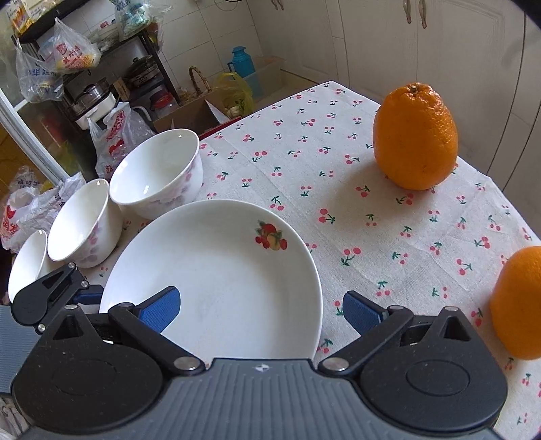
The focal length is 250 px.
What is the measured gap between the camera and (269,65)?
1.357m

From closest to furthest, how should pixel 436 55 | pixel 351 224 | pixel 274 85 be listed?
pixel 351 224
pixel 436 55
pixel 274 85

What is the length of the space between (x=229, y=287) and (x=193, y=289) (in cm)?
3.3

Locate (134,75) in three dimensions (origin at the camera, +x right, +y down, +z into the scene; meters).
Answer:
(-0.717, -0.879, 1.083)

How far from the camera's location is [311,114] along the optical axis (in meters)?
0.295

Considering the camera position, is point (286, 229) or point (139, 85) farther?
point (139, 85)

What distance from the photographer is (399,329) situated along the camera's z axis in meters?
0.070

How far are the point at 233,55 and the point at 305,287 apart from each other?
1.608 metres

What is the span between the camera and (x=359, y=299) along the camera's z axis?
0.110 m

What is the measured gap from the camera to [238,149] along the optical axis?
29.1cm

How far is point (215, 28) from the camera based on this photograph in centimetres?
122.2

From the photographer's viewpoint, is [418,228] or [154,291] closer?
[418,228]

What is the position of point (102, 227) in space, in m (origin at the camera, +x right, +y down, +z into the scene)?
(-0.161, -0.005, 0.219)

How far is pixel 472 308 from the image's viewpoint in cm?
13.4

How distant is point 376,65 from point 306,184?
0.938 metres

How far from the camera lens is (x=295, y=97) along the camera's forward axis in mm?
329

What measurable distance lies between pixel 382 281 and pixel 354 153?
0.140m

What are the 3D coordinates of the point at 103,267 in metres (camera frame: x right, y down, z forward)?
(-0.183, 0.040, 0.250)

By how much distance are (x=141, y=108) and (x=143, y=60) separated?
0.976 feet

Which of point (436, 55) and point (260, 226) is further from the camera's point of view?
point (436, 55)

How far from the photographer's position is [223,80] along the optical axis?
3.512 feet

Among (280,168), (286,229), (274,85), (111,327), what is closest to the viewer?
(111,327)

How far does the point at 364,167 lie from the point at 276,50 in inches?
62.27
